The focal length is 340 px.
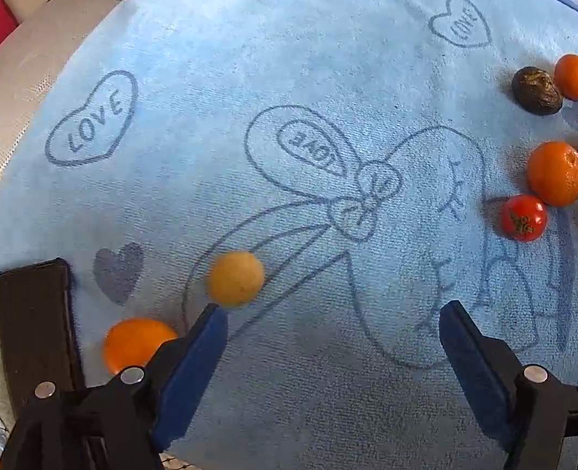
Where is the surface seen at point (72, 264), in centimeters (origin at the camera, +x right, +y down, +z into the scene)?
(-13.7, 2.0, 17.9)

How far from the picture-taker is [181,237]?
183mm

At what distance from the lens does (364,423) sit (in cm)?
13.9

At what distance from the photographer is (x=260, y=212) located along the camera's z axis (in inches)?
7.18

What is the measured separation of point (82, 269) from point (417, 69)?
26.0 centimetres

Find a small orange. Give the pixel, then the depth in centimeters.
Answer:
(133, 344), 14.1 centimeters

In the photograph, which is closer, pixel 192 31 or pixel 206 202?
pixel 206 202

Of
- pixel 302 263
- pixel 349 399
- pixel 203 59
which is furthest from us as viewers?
pixel 203 59

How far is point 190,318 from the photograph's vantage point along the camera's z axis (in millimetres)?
170

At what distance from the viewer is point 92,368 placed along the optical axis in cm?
16.3

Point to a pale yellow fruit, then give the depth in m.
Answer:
(235, 278), 0.154 m

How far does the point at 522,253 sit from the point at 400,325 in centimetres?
8.1

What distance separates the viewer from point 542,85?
0.17 meters

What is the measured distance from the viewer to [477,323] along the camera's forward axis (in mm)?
145

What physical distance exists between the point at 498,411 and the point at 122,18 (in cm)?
33.7

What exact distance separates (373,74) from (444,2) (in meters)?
0.13

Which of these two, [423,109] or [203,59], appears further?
[203,59]

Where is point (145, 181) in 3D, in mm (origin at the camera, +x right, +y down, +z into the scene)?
(-88, -31, 191)

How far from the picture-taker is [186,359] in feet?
0.28
